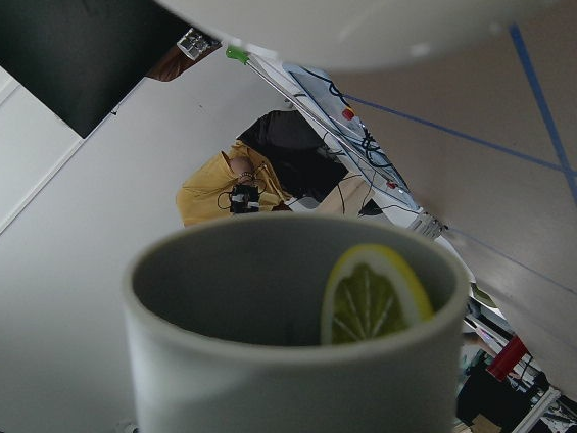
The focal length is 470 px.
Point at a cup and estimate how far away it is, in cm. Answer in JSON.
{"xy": [282, 372], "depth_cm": 8.6}
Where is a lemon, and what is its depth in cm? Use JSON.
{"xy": [373, 301], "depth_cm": 13.7}
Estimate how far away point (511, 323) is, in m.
1.366
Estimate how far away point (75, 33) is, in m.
0.692
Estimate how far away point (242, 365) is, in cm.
8.9
